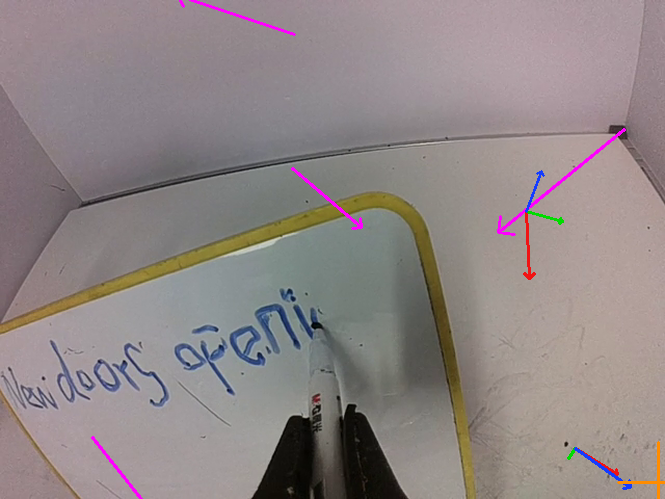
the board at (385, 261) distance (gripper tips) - 2.6 in
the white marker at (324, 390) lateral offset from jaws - 0.1 in left
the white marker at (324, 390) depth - 4.0 in
